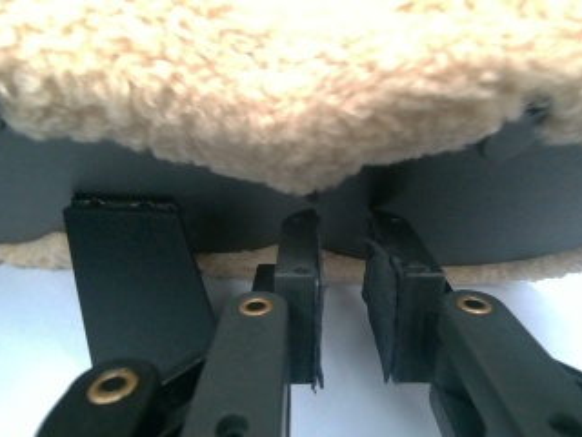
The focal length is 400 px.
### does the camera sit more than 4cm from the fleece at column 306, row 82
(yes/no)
Yes

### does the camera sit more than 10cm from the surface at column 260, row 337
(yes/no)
No

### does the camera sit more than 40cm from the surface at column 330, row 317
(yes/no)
No

